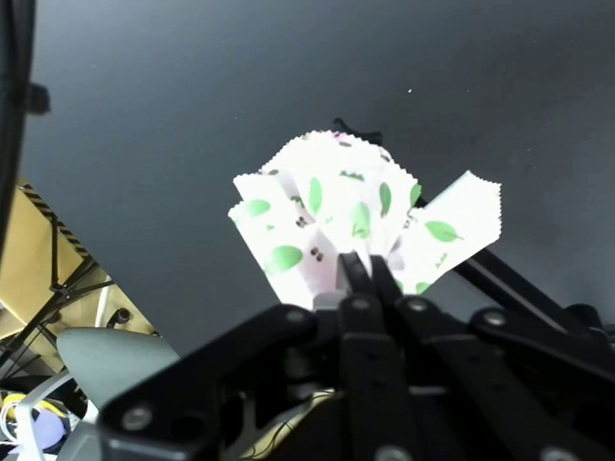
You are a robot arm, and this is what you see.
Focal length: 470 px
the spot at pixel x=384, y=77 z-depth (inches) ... 18.5
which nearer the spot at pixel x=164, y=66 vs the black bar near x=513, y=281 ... black bar near x=513, y=281
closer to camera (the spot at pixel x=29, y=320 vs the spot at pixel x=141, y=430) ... spot at pixel x=141, y=430
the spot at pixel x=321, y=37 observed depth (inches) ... 18.1
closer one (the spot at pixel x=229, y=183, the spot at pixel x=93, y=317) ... spot at pixel x=229, y=183
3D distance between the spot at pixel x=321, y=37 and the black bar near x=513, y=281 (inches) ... 11.4
